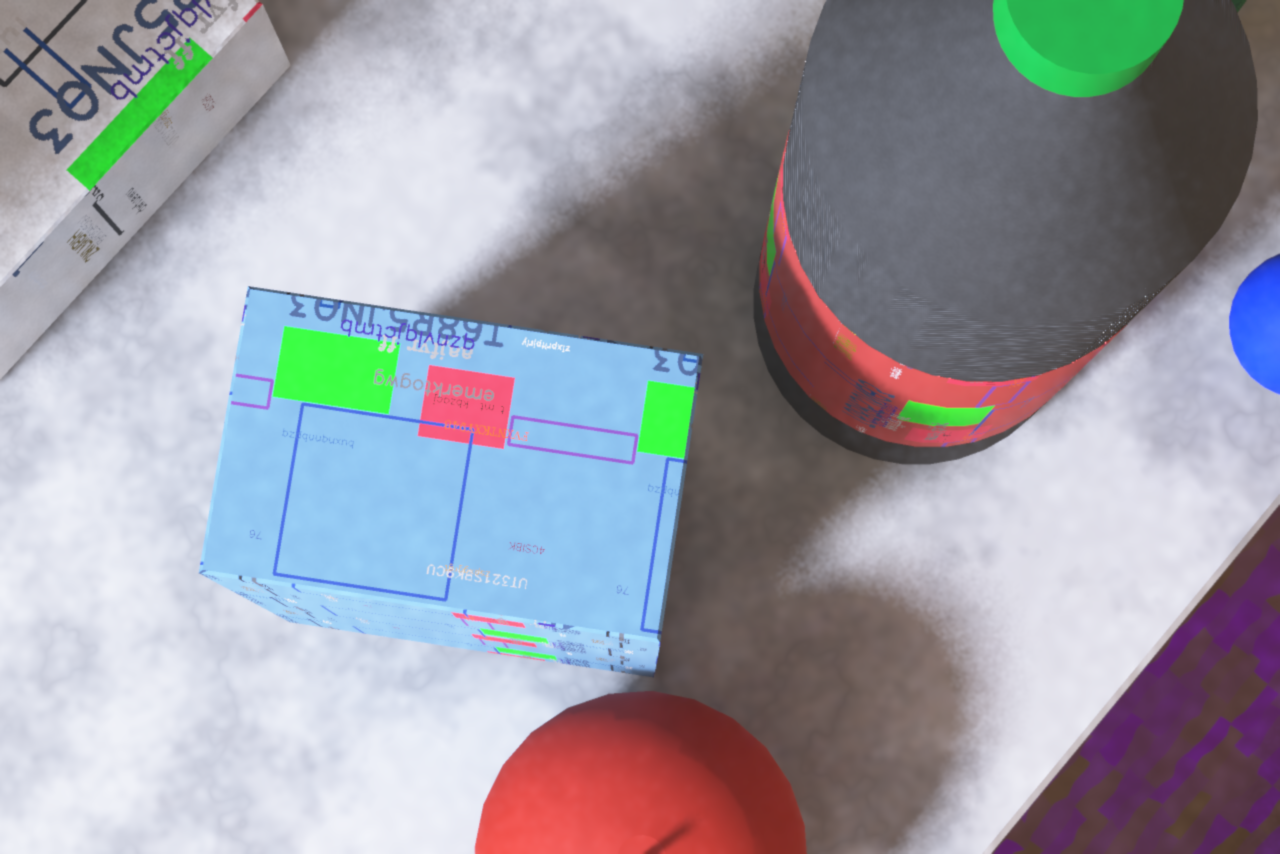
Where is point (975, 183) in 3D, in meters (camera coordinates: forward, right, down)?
(0.531, 0.061, -0.044)

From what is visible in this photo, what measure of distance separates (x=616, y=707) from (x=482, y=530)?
0.394 ft

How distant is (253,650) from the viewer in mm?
782

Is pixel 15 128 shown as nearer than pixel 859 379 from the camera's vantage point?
No

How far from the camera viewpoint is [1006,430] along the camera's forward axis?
0.76 metres

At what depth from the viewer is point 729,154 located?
800 mm

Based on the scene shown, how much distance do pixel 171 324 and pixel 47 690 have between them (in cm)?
10.4

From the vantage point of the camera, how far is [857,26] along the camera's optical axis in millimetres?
551

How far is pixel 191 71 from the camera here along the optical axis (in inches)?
29.06

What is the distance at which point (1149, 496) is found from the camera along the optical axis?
78.8 cm

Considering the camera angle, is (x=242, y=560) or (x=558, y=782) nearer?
(x=242, y=560)

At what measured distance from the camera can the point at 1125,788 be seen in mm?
1618

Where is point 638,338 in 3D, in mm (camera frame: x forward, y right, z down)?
(794, 0, -24)

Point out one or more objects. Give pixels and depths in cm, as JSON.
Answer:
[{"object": "box", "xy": [452, 480], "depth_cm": 61.9}]

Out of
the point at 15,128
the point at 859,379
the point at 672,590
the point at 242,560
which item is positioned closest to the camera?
the point at 242,560

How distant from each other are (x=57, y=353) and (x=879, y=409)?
23.3 cm

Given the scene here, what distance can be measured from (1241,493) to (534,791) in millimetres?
215

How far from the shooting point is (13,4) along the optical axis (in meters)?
0.74
